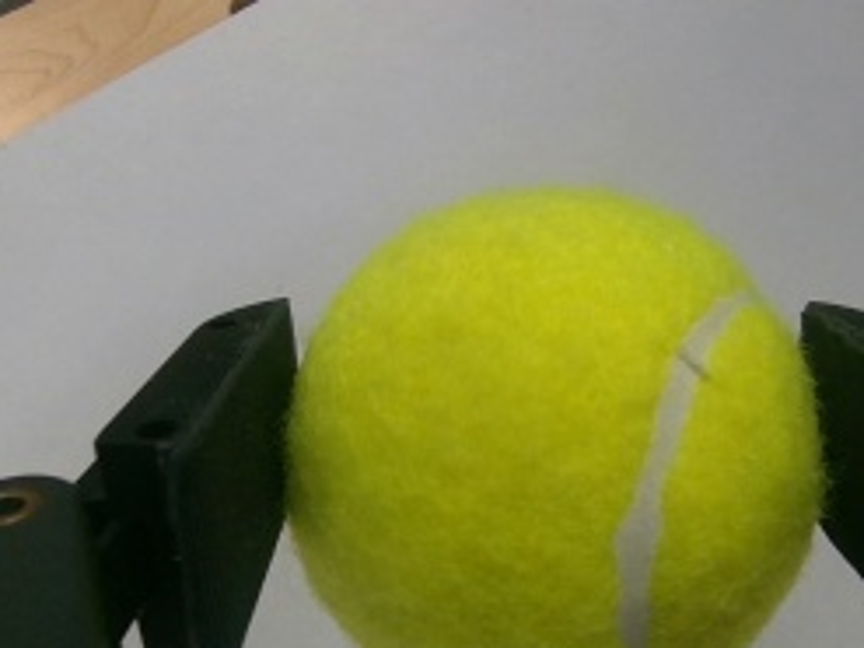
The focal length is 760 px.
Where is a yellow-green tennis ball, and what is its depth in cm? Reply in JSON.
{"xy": [554, 446], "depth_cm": 8.2}
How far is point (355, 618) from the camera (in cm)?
9.6
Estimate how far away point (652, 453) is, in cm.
8.2
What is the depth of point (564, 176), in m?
0.285
